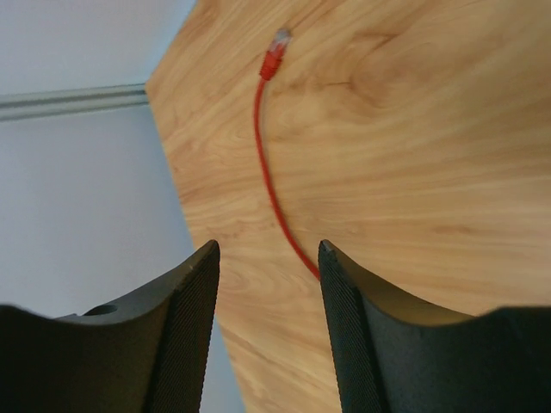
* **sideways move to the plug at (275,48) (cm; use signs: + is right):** 0.4
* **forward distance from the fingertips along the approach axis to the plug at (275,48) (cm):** 19.4
